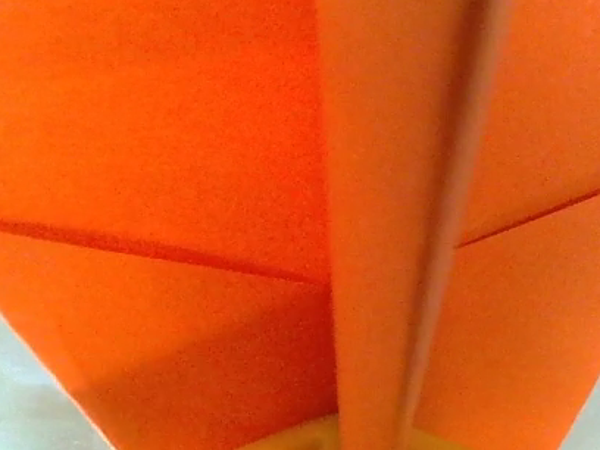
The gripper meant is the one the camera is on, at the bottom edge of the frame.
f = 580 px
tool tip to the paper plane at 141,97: 6.2 cm
